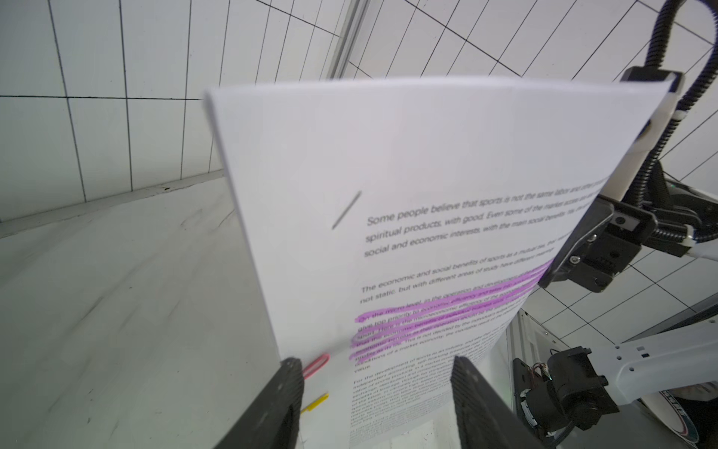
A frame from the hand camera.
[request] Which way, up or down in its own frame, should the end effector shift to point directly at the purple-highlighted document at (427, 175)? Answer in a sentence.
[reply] It's up.
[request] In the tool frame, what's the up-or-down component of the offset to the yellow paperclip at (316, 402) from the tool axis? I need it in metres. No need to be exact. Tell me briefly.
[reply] About 0.04 m down.
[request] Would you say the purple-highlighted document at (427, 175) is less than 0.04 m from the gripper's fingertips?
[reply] No.
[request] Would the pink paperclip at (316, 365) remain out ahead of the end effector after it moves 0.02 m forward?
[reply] No.
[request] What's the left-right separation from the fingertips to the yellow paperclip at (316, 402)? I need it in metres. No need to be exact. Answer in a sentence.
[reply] That's 0.03 m to the left.
